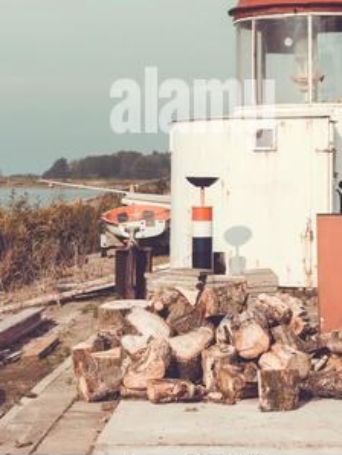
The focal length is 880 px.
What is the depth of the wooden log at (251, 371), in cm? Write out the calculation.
Edges: (250, 361), (251, 384)
True size ≈ 22.7 cm
Size in pixels = √((251 - 250)² + (384 - 361)²) = 23 px
Depth = focal length × true size / size in pixels = 880 × 22.7 / 23 = 868.5 cm
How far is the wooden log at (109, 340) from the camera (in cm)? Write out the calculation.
Edges: (97, 335), (121, 335)
True size ≈ 26.2 cm
Size in pixels = 121 - 97 = 24 px
Depth = focal length × true size / size in pixels = 880 × 26.2 / 24 = 960.7 cm
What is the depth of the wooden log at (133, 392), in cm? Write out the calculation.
Edges: (120, 391), (146, 393)
True size ≈ 26.1 cm
Size in pixels = √((146 - 120)² + (393 - 391)²) = 26 px
Depth = focal length × true size / size in pixels = 880 × 26.1 / 26 = 883.4 cm
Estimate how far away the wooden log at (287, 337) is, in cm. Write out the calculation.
Edges: (271, 327), (308, 352)
True size ≈ 45.7 cm
Size in pixels = √((308 - 271)² + (352 - 327)²) = 45 px
Depth = focal length × true size / size in pixels = 880 × 45.7 / 45 = 893.7 cm
